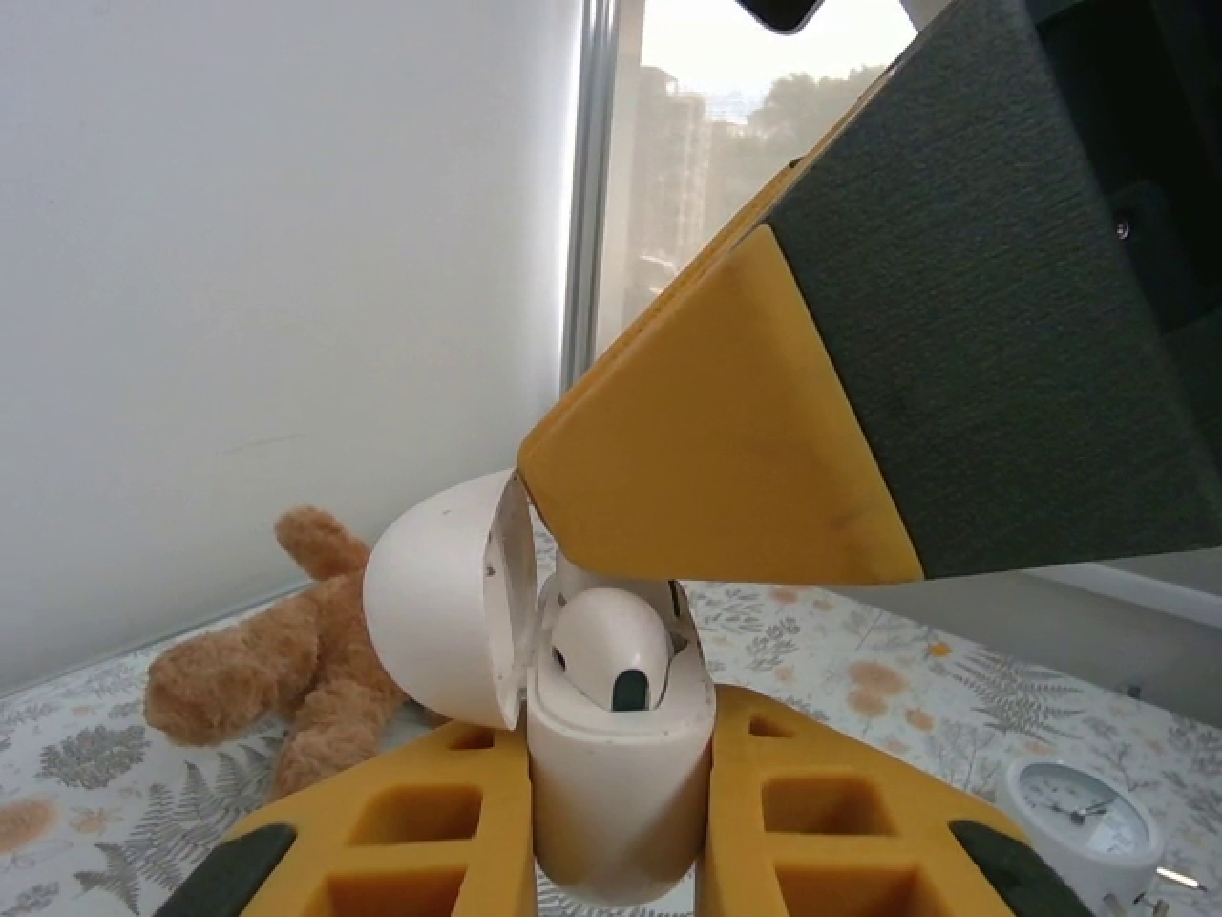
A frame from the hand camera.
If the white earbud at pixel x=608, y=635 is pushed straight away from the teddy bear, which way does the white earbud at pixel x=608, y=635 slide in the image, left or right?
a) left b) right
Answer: b
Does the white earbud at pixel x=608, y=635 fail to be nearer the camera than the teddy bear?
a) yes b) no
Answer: b
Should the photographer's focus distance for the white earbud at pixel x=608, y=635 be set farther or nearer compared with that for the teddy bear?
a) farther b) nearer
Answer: b
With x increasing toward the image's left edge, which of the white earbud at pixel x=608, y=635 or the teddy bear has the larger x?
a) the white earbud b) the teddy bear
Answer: b
